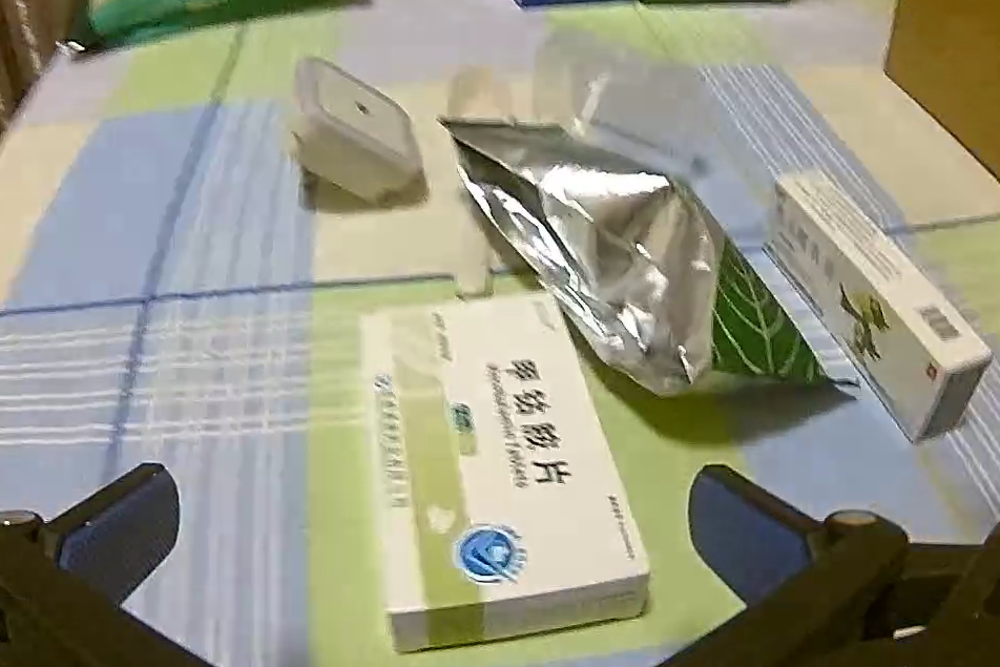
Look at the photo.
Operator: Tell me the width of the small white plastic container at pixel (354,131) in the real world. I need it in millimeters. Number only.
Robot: 66
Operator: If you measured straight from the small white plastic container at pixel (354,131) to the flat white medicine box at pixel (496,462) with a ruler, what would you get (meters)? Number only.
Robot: 0.174
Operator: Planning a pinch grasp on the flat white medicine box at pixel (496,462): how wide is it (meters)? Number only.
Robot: 0.070
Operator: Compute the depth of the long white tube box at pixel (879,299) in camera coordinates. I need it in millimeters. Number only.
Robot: 255
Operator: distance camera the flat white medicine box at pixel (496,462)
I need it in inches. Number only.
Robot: 8.8
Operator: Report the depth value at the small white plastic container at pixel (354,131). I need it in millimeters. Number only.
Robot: 340
